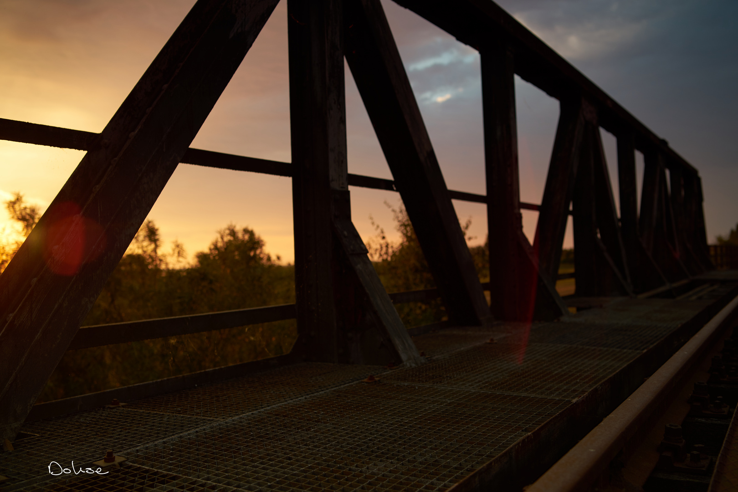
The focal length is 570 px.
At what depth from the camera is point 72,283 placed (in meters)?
2.31

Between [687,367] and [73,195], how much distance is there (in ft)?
10.4

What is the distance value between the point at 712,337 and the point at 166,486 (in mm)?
3906

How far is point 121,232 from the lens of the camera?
2.52m

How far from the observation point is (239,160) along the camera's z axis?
3494 millimetres

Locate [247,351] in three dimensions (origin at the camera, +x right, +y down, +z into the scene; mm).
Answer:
(-5610, 4873, 26516)

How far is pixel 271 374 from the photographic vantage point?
341 centimetres

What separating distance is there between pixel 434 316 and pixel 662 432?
16.3 metres

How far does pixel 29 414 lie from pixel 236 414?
88 cm

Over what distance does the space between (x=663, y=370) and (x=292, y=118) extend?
2694 millimetres

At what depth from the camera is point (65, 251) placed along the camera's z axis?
230 cm

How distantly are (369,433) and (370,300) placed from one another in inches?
58.5

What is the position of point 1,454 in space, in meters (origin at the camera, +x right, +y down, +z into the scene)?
(-1.32, 0.75, 2.05)

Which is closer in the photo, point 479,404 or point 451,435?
point 451,435

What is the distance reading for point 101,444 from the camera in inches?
83.4

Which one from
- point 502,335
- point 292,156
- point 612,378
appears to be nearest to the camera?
point 612,378

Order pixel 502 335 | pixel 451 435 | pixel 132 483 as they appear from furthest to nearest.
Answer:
pixel 502 335
pixel 451 435
pixel 132 483

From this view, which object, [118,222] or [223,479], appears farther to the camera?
[118,222]

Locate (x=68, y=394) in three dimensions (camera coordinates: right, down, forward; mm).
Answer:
(-11559, 5722, 22078)

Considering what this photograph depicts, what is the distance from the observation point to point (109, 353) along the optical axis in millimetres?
22250

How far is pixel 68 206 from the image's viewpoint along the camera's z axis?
235 centimetres

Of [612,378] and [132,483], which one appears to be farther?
[612,378]

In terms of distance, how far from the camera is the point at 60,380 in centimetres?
2220
